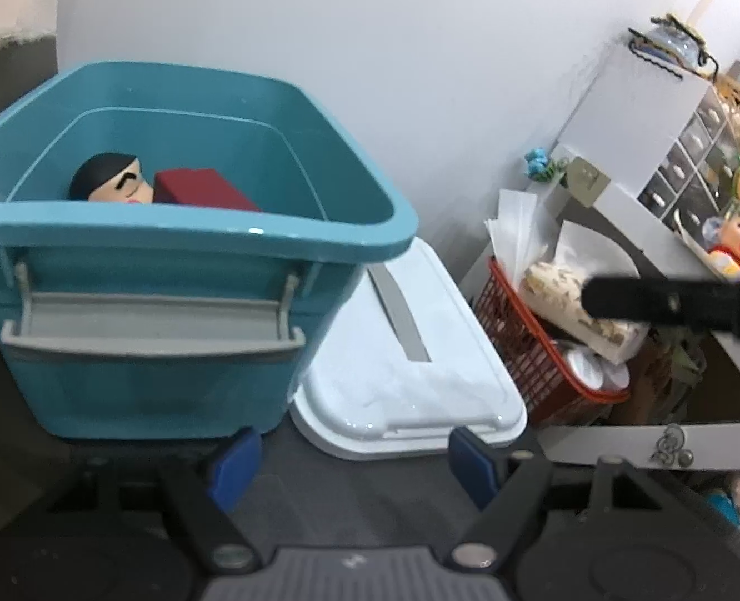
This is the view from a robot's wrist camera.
<question>Estimate the depth separation of the black-haired doll at (101, 179) relative to the surface at (224, 290). [inches]</question>
<answer>3.9in</answer>
<question>What's the depth of the teal storage bin at (79, 334) in this frame in inches?</question>
<answer>3.8in</answer>
<question>For this image, determine the depth of the surface at (384, 450). [inches]</question>
<answer>9.5in</answer>
<question>Camera-to-surface at (604, 55) range in inches?</question>
<answer>16.3in</answer>
<question>Using depth, how far is the black-haired doll at (101, 179) from the teal storage bin at (79, 334) in inches?</question>
<answer>7.3in</answer>
<question>If I'm looking through this camera, how far away is the surface at (100, 235) in inches?</question>
<answer>3.5in</answer>
<question>Would you say the surface at (278, 518) or the surface at (470, 108) is farther from the camera?</question>
<answer>the surface at (470, 108)</answer>
<question>For this image, is the surface at (61, 155) less than 5.2in away from the camera? Answer yes or no.</question>
<answer>no</answer>
